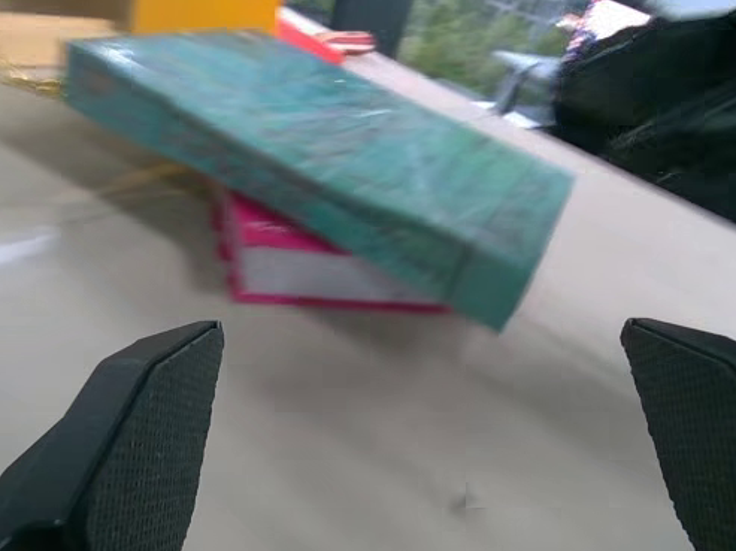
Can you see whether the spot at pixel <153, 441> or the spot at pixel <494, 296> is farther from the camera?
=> the spot at pixel <494, 296>
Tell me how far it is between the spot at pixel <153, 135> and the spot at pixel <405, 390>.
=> 157 mm
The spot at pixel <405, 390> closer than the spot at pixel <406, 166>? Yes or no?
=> yes
